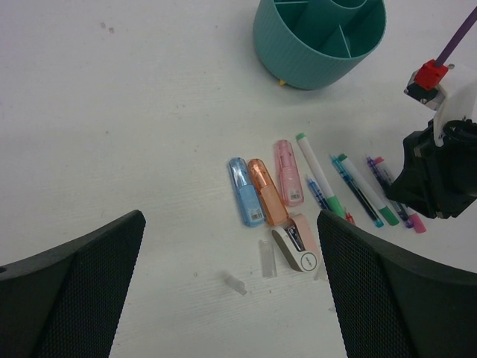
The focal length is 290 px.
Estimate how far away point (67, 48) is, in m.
0.34
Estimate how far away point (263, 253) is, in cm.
35.1
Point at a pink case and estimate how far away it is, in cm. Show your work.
Pixel: (291, 183)
Opposite edges: (281, 140), (294, 205)
Span in pixels = √((294 − 281)² + (205 − 140)²) = 66 px
Real span ≈ 8.5 cm
Distance from the camera = focal length × real span / span in pixels = 290 × 8.5 / 66 = 37.3 cm
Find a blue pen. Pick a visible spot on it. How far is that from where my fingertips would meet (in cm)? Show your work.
Where the fingertips would meet: pixel (227, 229), depth ≈ 14.8 cm
Blue pen: pixel (335, 160), depth ≈ 39.6 cm
Ahead = object depth − fingertip depth = 39.6 − 14.8 = 24.8 cm
Right of the fingertips ≈ 13.4 cm
Down from the fingertips ≈ -5.2 cm
Total distance = √(ahead² + right² + down²) = √(24.8² + 13.4² + (-5.2)²) = 28.7 cm
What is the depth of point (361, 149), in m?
0.42
